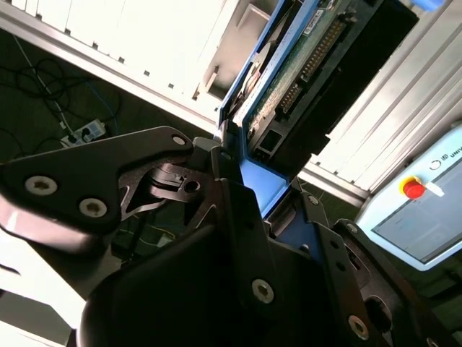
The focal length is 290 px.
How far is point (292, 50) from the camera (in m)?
0.137
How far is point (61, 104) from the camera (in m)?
1.318
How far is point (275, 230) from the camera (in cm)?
12.8
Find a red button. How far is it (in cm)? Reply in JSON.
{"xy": [413, 189], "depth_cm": 46.2}
